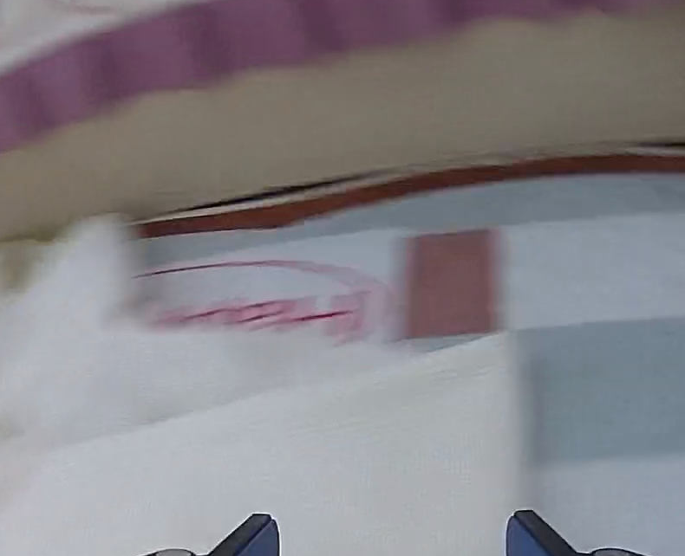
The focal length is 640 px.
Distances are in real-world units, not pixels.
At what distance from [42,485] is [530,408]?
0.20 m

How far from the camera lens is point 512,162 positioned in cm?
33.3

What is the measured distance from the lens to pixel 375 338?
0.27 meters

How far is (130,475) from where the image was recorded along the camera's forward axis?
22.6 centimetres

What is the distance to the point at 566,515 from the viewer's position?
189 millimetres

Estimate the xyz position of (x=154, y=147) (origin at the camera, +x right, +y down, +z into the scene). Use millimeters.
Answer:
(-108, -78, 357)

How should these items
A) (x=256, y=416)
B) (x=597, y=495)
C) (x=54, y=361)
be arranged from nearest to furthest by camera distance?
(x=597, y=495) < (x=256, y=416) < (x=54, y=361)

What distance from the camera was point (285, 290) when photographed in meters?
0.31

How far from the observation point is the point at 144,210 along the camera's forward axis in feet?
1.28

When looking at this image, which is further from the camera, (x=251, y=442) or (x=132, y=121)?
(x=132, y=121)

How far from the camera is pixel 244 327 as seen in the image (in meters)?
0.29

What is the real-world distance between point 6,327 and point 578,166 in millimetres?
314

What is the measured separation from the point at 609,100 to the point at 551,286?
112mm

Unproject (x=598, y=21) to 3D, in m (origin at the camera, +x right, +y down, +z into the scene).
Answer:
(0.117, -0.127, 0.272)

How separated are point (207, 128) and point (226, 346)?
0.14 metres

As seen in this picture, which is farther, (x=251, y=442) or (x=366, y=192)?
(x=366, y=192)

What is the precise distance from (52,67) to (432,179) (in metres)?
0.22

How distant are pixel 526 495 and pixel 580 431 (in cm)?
3.2

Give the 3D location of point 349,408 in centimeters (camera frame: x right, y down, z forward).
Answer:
(0.2, 4.5, 22.2)

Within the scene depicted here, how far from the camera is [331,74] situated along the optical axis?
31.5cm

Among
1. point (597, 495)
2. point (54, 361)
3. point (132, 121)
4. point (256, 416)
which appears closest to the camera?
point (597, 495)

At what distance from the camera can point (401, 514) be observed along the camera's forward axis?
18.7cm

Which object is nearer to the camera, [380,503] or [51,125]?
[380,503]
